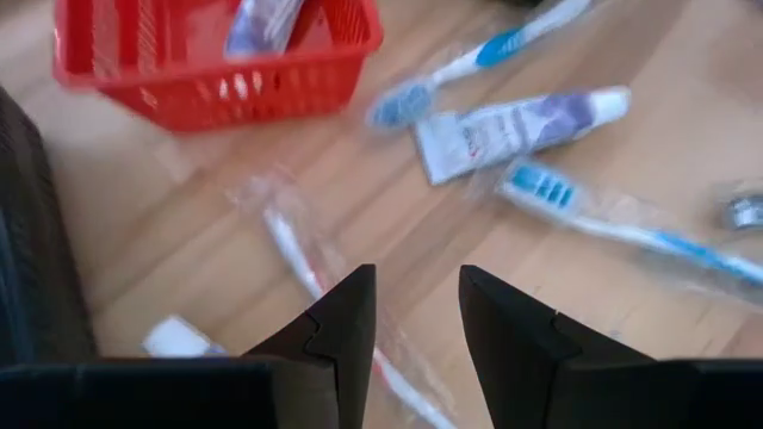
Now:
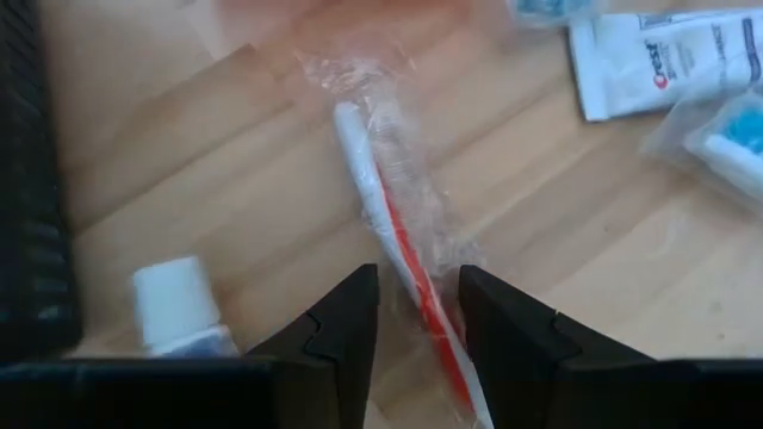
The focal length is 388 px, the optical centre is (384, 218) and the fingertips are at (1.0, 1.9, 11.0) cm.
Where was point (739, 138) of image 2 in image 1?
[520, 184]
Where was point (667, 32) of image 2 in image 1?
[472, 121]
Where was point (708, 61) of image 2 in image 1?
[497, 137]
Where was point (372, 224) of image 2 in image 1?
[300, 276]
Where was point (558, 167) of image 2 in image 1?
[419, 218]
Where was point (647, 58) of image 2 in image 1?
[463, 139]
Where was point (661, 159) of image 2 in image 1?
[483, 202]
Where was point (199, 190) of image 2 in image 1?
[176, 274]
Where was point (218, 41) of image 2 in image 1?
[178, 168]
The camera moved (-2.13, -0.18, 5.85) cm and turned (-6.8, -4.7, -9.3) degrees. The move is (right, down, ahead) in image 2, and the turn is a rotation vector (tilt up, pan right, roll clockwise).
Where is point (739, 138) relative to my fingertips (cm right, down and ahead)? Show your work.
Same point in image 1: (520, 184)
Lens distortion: small
Corrected for the turn = (520, 184) rotated by (6.8, 4.7, 9.3) degrees = (567, 162)
Shift in x = 567 - 739 = -172 px
Pixels from centre = 567 - 384 = 183 px
Depth = (focal length × move right - pixels from centre × move ahead) / shift = (388 × (-2.13) - 183 × 5.85) / (-172) = (-826.44 - 1070.55) / (-172) = -1896.99 / (-172) = 11.0 cm
Right of the camera = (x - centre x) × depth / focal length = (739 - 384) × 11.0 / 388 = 10.1 cm
Down from the camera = (y - centre y) × depth / focal length = (138 - 218) × 11.0 / 388 = -2.3 cm
From the fingertips = (right, down, depth) - fingertips = (10.1, -2.3, 11.0) - (1.0, 1.9, 11.0) = (9.1, -4.2, 0.0) cm
Between the fingers? no
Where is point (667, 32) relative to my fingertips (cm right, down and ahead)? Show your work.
Same point in image 1: (472, 121)
Lens distortion: small
Corrected for the turn = (472, 121) rotated by (6.8, 4.7, 9.3) degrees = (529, 87)
Shift in x = 529 - 667 = -138 px
Pixels from centre = 529 - 384 = 145 px
Depth = (focal length × move right - pixels from centre × move ahead) / shift = (388 × (-2.13) - 145 × 5.85) / (-138) = (-826.44 - 848.25) / (-138) = -1674.69 / (-138) = 12.1 cm
Right of the camera = (x - centre x) × depth / focal length = (667 - 384) × 12.1 / 388 = 8.8 cm
Down from the camera = (y - centre y) × depth / focal length = (32 - 218) × 12.1 / 388 = -5.8 cm
From the fingertips = (right, down, depth) - fingertips = (8.8, -5.8, 12.1) - (1.0, 1.9, 11.0) = (7.8, -7.7, 1.1) cm
Between the fingers? no
